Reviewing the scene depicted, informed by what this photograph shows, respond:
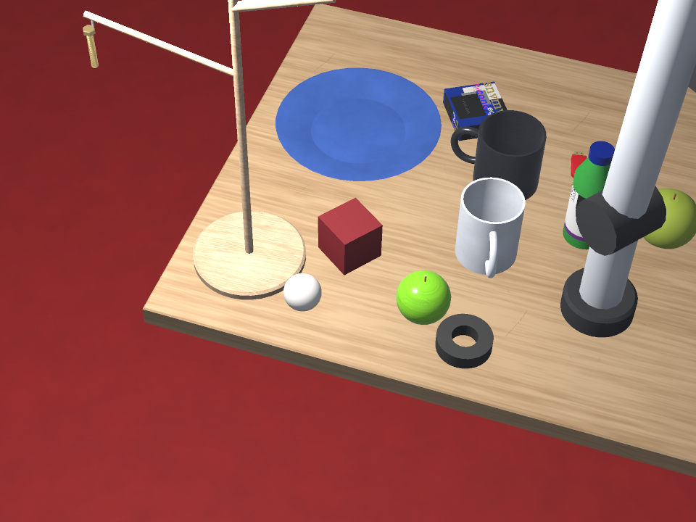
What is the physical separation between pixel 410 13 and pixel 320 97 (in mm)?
1411

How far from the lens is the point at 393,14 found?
3.172 meters

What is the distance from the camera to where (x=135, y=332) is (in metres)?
2.516

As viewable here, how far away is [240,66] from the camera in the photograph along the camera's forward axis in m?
1.400

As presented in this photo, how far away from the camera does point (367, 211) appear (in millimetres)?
1619

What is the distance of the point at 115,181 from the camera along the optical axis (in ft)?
9.132

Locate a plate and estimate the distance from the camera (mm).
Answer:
[358, 124], 1801 mm

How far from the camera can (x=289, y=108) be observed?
70.97 inches

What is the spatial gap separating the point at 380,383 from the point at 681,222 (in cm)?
42.7

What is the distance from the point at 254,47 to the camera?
10.110 feet

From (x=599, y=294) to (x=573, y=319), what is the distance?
48mm

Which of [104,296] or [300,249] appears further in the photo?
[104,296]

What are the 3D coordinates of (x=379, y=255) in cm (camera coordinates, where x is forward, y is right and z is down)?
(164.5, 4.0, -0.7)

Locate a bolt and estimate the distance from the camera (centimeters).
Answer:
(89, 34), 141.1 centimeters

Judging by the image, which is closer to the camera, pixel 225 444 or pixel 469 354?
pixel 469 354

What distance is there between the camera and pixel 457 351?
60.06 inches

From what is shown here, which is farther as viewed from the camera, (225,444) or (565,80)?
(225,444)

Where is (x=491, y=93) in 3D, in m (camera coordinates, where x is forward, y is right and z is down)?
(1.811, 0.200, -0.233)

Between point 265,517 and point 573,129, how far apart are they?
89.7 cm
